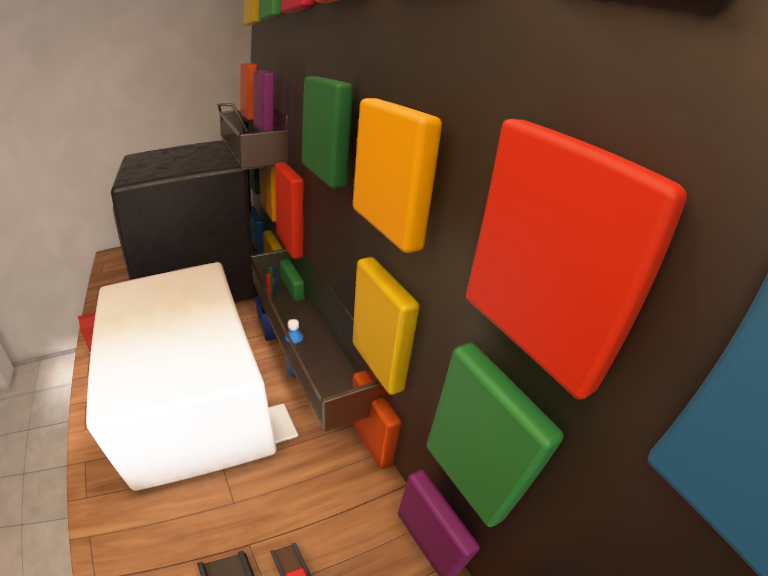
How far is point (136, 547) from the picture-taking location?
2.415ft

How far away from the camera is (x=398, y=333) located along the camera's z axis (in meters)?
0.779

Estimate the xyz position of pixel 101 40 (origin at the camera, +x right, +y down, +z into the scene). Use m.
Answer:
(-1.641, -1.438, 1.587)

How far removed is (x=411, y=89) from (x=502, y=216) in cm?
33.9

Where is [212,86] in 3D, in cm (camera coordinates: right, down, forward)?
(-106.9, -125.6, 210.9)

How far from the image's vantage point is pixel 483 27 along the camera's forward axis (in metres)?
0.467

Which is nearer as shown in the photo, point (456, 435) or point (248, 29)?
point (456, 435)

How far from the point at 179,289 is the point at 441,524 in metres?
1.010

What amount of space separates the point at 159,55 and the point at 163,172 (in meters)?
1.233

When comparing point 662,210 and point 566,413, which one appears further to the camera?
point 566,413

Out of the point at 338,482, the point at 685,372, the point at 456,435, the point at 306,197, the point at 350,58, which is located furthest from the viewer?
the point at 306,197

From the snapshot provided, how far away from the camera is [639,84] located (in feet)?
1.012

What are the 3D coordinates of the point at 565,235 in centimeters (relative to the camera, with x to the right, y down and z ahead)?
(19.1, -5.5, 38.7)

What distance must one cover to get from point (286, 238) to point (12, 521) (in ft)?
7.538

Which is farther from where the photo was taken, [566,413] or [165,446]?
[165,446]

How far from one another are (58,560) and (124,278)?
1.570 m

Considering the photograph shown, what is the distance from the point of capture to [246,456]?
1.001 metres

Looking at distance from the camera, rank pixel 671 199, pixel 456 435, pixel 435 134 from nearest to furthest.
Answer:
1. pixel 671 199
2. pixel 435 134
3. pixel 456 435

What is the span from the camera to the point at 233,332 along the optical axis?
1.022 meters

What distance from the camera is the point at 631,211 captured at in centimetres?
31.1

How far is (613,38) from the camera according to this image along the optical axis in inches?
12.36

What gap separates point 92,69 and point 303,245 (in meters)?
1.862

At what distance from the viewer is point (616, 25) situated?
305 mm
